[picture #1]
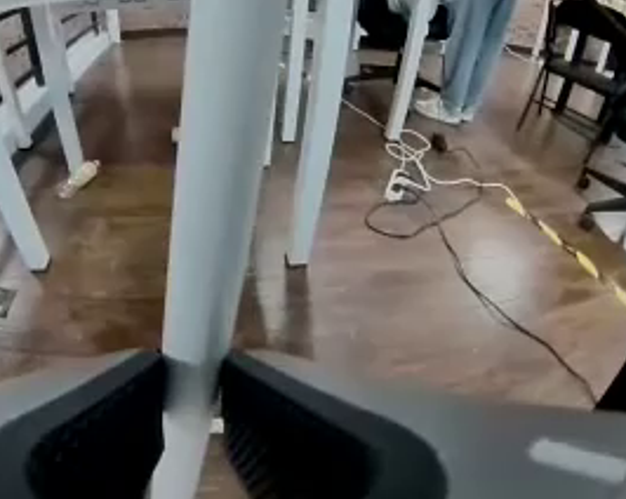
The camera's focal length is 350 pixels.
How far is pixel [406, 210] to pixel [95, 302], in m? The Euclidean distance from pixel [406, 210] to pixel [95, 302] measures 1.04 m.
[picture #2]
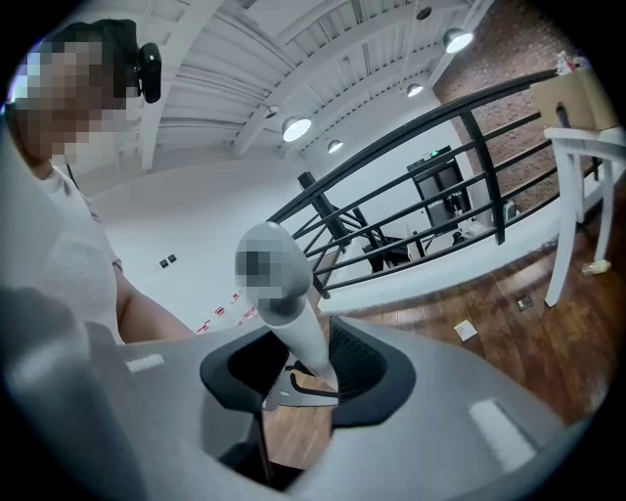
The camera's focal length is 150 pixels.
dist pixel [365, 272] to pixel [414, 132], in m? The distance separating pixel [365, 272] and pixel [414, 132] is roughly 1.82 m.
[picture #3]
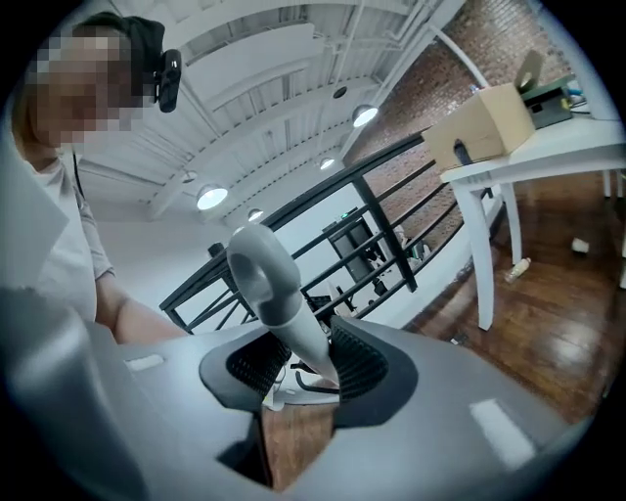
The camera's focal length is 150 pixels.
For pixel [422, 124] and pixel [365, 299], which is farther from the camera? Comparing how far pixel [422, 124] and pixel [365, 299] are from the camera, the farther is pixel [365, 299].
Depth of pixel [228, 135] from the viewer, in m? Pixel [228, 135] sits 2.07 m from the camera.
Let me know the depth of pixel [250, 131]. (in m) Seen from the camera, pixel [250, 131] lies at a depth of 2.11 m.
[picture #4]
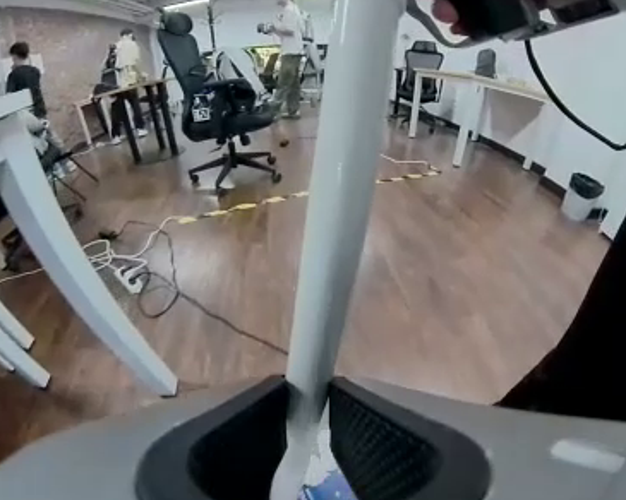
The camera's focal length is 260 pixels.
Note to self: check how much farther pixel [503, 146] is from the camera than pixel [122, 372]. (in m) Along the optical axis, pixel [503, 146] lies beyond pixel [122, 372] by 1.78 m.
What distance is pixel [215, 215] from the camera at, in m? Pixel [215, 215] is at a depth of 1.40 m.
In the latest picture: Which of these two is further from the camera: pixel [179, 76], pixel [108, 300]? Of the pair pixel [179, 76] and pixel [108, 300], the one farther out is pixel [179, 76].
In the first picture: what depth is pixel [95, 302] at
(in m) Relative to the camera, pixel [95, 302] sits at a depth of 0.80 m.
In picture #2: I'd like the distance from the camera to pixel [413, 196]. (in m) Relative to the camera, pixel [413, 196] sits at a depth of 4.64 m.
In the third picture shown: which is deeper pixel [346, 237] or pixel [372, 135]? Of the two, pixel [346, 237] and pixel [372, 135], the farther is pixel [346, 237].
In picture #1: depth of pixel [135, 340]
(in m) The camera is separated from pixel [135, 340] by 0.76 m.
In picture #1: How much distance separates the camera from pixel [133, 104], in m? The camera is separated from pixel [133, 104] by 1.64 m.
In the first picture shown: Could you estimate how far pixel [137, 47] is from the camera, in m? The distance between the lens and pixel [137, 47] is 2.49 m.
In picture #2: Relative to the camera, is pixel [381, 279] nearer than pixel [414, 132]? No.
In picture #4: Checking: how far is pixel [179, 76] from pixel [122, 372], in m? The 3D distance between pixel [179, 76] and pixel [122, 372] comes to 1.51 m.
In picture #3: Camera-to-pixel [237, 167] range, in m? The image puts pixel [237, 167] at a depth of 3.29 m.
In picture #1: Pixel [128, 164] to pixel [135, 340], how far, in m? Straight-line distance, pixel [128, 164] to pixel [135, 340]: 0.80 m.
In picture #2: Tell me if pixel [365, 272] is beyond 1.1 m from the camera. Yes.
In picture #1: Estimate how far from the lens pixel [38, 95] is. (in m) The image puts pixel [38, 95] at a depth of 1.40 m.
